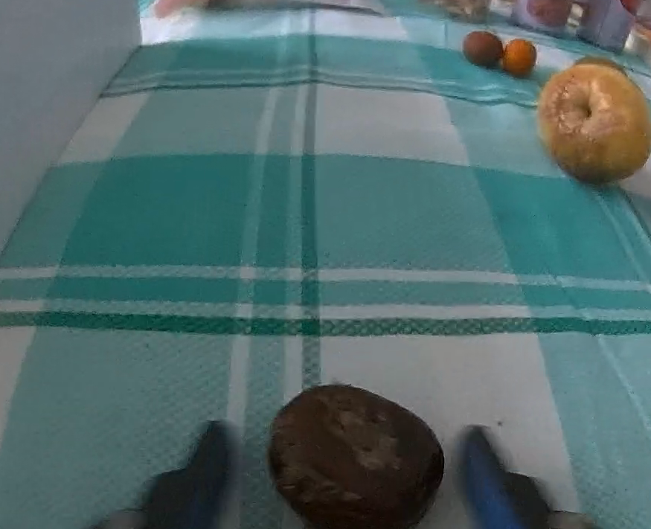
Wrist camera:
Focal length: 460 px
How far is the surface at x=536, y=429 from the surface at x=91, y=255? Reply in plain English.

Around 169mm, point to point.

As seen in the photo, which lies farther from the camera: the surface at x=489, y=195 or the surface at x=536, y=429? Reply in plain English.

The surface at x=489, y=195 is further away.

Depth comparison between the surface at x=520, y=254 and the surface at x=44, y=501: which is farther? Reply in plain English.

Probably the surface at x=520, y=254.

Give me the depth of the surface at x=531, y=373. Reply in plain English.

Maybe 136mm.

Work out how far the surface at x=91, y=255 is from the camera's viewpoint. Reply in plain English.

I'd estimate 162mm.

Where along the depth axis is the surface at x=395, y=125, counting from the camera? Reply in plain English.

It's roughly 234mm from the lens.

